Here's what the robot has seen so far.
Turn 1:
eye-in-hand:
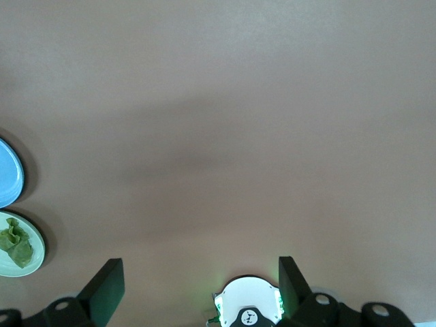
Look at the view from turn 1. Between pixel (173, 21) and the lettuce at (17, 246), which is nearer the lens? Pixel (173, 21)
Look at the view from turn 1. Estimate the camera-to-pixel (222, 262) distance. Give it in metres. 0.680 meters
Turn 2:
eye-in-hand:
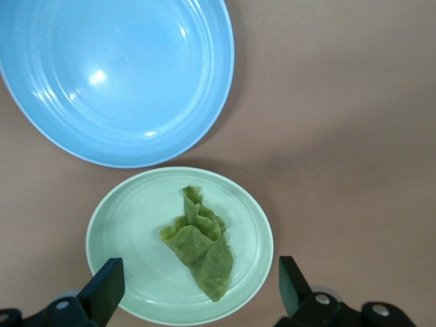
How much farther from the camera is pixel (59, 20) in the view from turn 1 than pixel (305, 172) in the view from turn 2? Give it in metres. 0.189 meters
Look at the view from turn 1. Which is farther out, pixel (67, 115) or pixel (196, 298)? Pixel (196, 298)
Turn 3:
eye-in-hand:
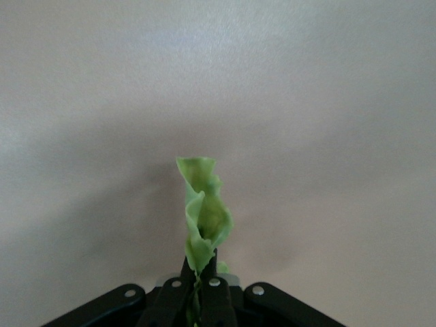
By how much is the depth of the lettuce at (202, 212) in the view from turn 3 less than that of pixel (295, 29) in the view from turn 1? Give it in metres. 0.330 meters
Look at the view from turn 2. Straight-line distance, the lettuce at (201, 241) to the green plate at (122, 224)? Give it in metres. 0.091 meters
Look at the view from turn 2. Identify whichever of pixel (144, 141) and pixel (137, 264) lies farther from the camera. Pixel (137, 264)
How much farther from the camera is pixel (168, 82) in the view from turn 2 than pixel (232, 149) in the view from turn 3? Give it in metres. 0.042 meters
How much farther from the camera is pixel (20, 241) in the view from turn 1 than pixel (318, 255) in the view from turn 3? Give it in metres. 0.396 meters
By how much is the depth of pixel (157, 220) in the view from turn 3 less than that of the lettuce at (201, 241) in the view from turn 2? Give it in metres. 0.052 meters
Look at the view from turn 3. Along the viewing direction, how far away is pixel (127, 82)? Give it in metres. 0.181 meters
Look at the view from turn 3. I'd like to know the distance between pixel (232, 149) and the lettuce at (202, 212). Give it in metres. 0.072 meters
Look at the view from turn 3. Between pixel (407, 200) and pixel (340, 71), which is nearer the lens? Pixel (340, 71)
